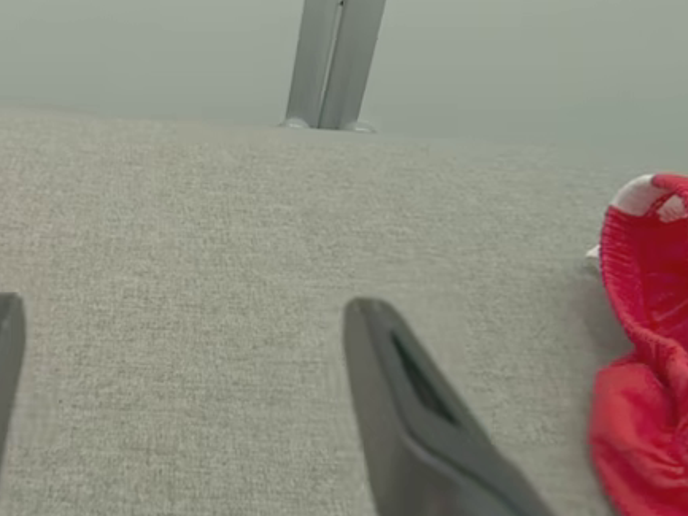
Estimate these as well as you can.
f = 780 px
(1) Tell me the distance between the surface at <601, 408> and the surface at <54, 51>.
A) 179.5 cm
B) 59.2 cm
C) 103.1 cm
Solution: B
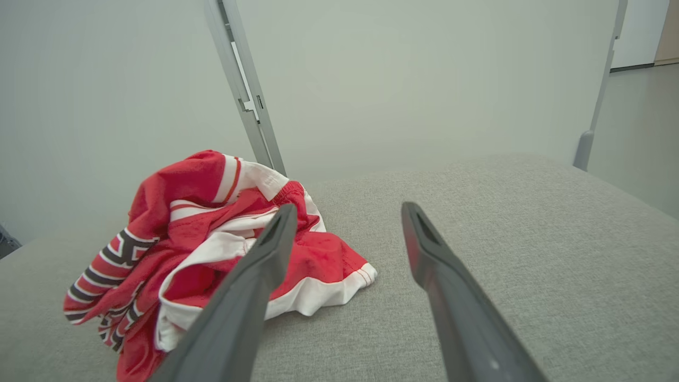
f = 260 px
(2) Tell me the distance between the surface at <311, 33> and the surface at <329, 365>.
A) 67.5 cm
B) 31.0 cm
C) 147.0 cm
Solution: A
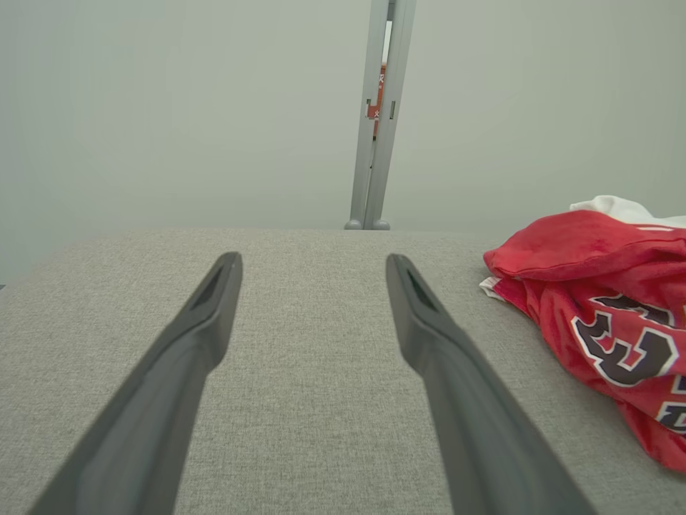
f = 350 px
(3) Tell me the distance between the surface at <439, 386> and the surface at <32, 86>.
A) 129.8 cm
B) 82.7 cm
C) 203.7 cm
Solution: B
